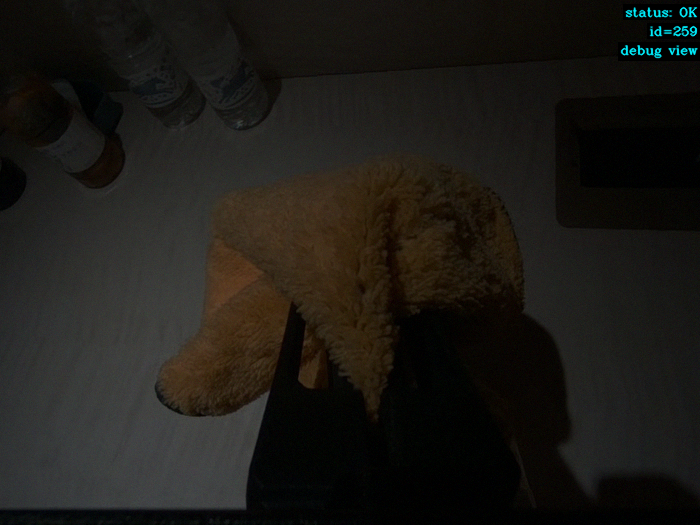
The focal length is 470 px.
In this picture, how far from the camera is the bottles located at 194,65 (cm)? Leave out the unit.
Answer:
44.5
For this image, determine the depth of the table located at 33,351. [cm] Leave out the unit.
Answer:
49.5
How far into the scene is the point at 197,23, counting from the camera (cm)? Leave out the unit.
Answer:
40.7
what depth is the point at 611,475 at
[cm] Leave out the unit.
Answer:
34.7
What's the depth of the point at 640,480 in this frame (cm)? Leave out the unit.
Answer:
34.3
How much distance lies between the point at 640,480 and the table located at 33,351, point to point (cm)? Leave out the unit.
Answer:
57.8
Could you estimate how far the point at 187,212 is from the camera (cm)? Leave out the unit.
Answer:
51.3
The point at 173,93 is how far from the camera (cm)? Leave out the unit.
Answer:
51.6
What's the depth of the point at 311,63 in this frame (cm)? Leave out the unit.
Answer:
51.9
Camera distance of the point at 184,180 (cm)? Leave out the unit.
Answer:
53.1
